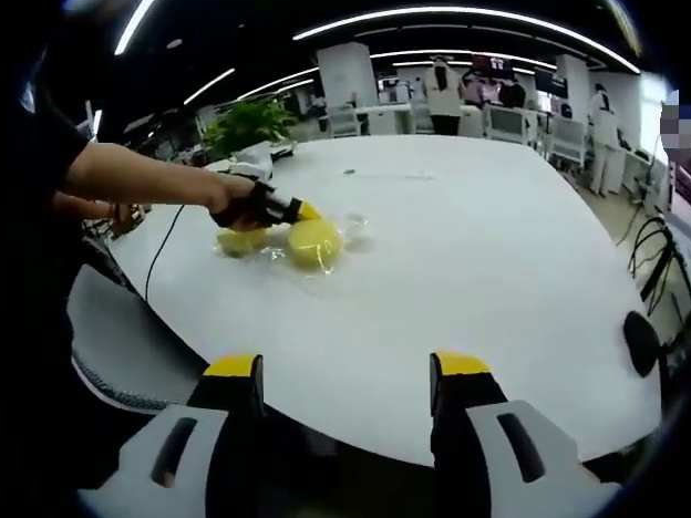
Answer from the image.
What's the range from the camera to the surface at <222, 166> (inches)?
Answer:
51.1in.
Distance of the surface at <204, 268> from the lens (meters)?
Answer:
Close to 0.404m.
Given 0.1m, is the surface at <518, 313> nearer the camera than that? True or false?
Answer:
False.
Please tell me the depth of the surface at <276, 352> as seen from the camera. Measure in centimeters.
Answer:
Somewhere near 24.1cm.
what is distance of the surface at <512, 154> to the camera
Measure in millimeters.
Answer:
It's roughly 642mm from the lens.
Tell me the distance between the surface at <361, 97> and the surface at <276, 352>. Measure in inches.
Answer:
About 229.8in apart.
